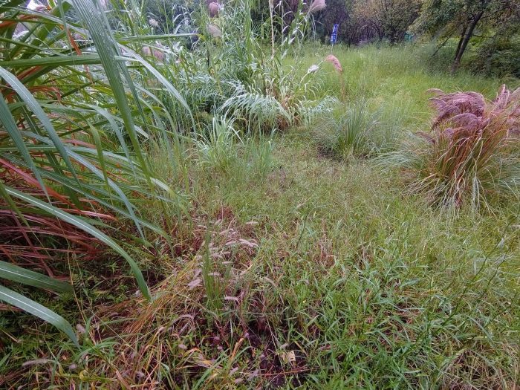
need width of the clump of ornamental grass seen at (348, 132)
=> about 0.79 meters
